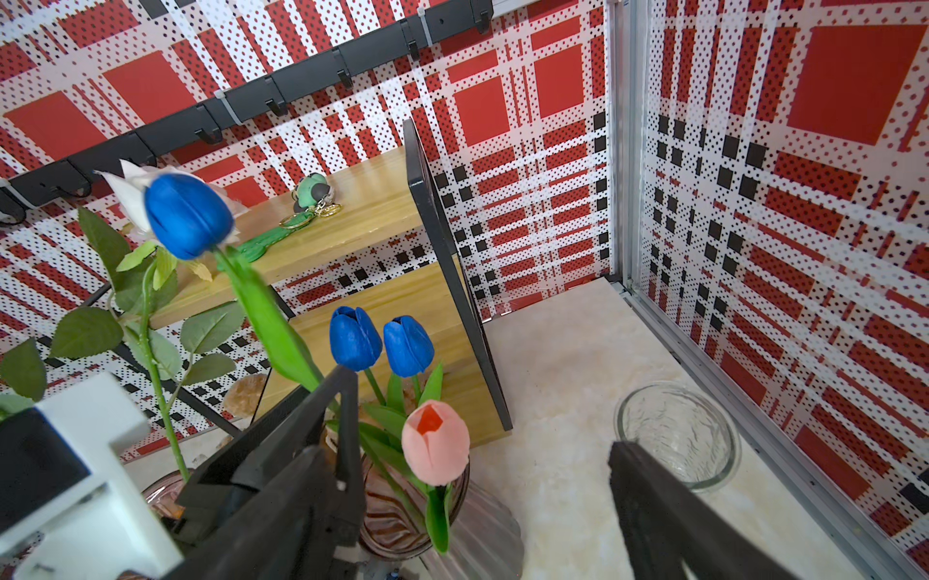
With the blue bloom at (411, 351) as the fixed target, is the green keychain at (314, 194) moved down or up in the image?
Down
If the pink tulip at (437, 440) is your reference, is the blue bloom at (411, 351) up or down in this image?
Up
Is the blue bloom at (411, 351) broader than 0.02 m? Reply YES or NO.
YES
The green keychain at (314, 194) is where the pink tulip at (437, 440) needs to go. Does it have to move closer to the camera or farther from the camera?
Farther
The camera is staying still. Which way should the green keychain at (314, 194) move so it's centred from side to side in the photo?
Right
